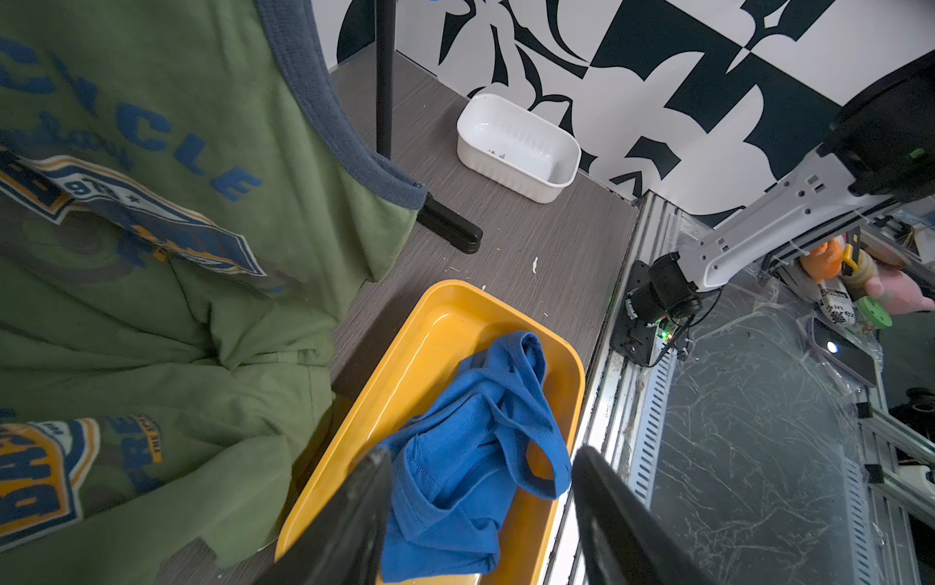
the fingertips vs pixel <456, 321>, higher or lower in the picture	lower
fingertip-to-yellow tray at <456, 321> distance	409 millimetres
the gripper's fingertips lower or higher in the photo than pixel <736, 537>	higher
